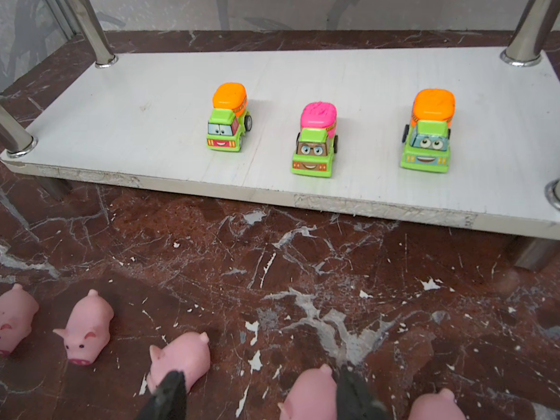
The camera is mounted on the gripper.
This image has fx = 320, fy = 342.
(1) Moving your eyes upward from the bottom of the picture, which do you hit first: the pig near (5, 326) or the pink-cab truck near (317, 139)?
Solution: the pig
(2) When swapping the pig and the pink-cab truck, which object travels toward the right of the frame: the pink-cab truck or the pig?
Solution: the pig
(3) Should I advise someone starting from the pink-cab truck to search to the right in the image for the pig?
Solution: no
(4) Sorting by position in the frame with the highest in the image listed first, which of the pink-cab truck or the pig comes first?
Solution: the pink-cab truck
